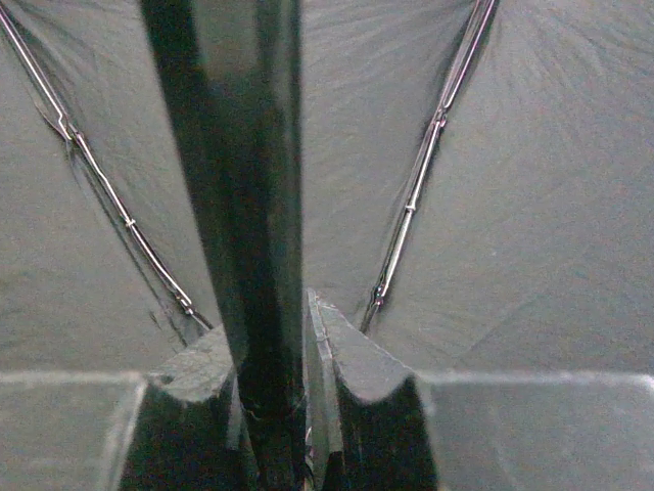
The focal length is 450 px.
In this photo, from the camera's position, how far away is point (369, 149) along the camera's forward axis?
15.55 inches

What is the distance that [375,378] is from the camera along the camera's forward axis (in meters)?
0.076

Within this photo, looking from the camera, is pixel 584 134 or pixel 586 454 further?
pixel 584 134

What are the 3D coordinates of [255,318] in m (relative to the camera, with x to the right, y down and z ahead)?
(-0.012, 0.013, 0.076)

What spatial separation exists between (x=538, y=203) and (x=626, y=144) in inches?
3.44

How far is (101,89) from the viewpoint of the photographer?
40.1cm

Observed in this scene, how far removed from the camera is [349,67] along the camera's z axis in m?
0.397

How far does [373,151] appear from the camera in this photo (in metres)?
0.395

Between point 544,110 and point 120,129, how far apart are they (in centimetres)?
38.1

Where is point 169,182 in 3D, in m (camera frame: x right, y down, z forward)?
(-0.145, -0.057, 0.395)

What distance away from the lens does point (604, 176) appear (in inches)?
15.15

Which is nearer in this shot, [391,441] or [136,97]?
[391,441]

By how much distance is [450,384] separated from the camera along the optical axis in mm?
34

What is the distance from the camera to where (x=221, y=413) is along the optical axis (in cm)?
6.1

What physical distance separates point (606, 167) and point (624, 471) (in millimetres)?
422

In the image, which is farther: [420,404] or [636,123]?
[636,123]

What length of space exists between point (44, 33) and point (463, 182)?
413 mm
